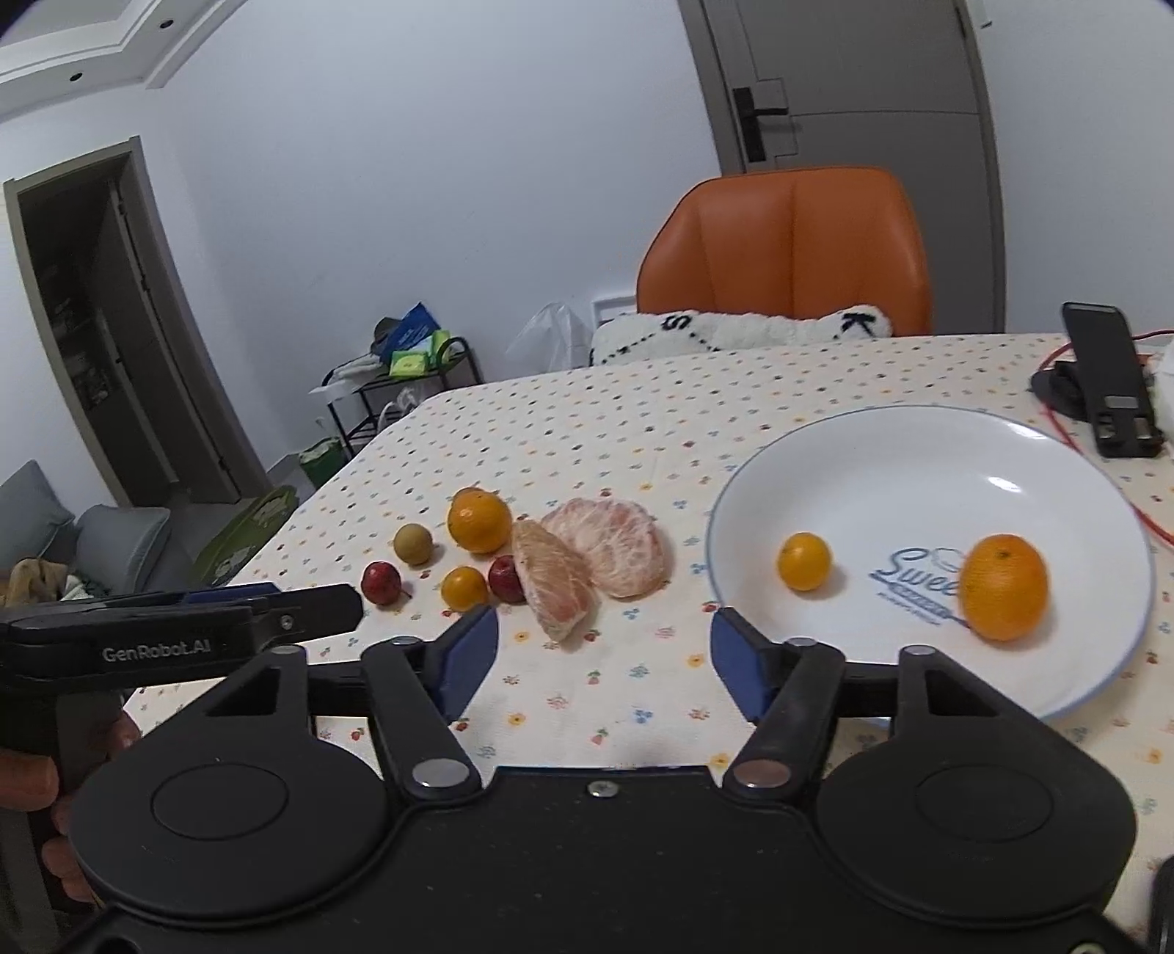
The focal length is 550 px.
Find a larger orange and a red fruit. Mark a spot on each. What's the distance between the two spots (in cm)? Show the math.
Larger orange: pixel (1004, 571), depth ≈ 16.4 cm
Red fruit: pixel (503, 574), depth ≈ 27.8 cm
Offset across the image ≈ 20.3 cm
Depth offset = 27.8 - 16.4 = 11.4 cm
Straight-line distance = √(offset across the image² + depth offset²) = √(20.3² + 11.4²) = 23.3 cm
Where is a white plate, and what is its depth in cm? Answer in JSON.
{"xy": [902, 488], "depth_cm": 26.4}
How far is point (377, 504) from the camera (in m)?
0.424
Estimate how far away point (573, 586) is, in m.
0.262
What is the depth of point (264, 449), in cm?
248.0
